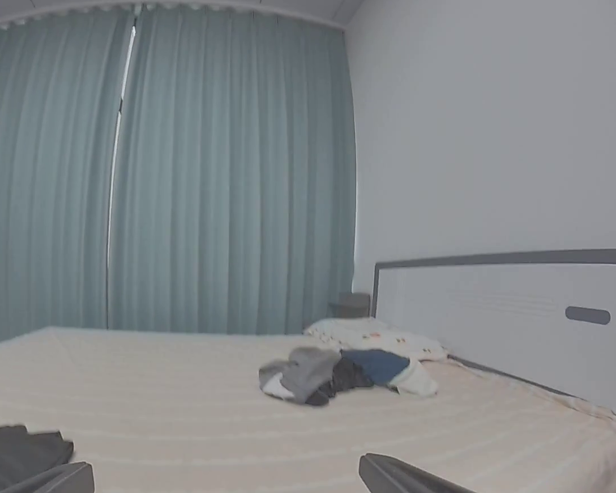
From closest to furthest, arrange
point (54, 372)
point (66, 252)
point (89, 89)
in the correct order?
point (54, 372) → point (66, 252) → point (89, 89)

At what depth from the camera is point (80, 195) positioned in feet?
4.952

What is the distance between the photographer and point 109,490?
0.227 meters

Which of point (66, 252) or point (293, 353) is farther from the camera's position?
point (66, 252)

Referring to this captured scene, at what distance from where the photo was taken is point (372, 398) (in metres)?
0.729

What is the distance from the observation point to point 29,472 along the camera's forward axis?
189 millimetres

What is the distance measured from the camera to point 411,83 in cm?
167.6

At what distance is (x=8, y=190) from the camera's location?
1.310 metres

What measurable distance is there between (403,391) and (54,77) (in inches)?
106.15

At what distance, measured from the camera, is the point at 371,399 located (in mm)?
719

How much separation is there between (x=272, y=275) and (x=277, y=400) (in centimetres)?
132.7

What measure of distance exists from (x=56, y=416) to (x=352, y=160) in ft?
7.525

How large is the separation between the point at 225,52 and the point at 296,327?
2062mm

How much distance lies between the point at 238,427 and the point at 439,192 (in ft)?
4.578

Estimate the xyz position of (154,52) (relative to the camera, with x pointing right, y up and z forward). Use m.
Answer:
(-0.975, 1.471, 1.812)

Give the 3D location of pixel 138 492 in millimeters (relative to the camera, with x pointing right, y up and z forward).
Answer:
(-199, -309, 243)

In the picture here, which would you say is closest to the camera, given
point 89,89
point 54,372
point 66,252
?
point 54,372

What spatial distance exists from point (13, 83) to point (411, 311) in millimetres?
3037

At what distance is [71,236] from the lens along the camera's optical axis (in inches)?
57.39

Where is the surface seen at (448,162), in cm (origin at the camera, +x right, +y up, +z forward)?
(67.5, 41.0, 142.4)

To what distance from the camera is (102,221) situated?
1.553 meters

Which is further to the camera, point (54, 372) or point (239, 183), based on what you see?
point (239, 183)

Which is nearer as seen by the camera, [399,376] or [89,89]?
[399,376]
